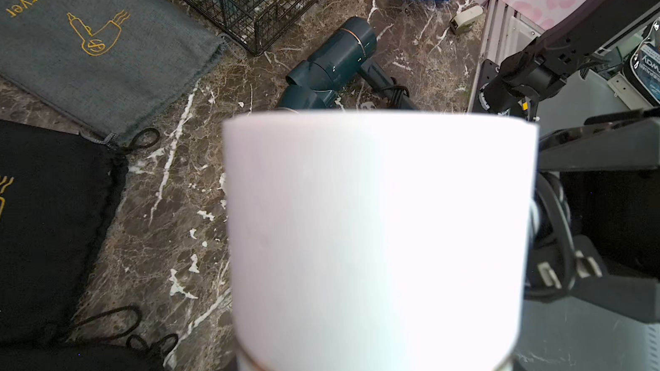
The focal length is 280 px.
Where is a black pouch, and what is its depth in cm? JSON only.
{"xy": [51, 179], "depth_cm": 30.6}
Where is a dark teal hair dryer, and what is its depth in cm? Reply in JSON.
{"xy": [319, 76], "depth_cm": 40.5}
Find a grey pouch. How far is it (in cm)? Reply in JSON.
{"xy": [85, 36], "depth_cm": 36.4}
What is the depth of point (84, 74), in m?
0.346
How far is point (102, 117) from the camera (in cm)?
33.1
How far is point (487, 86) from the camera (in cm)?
54.5
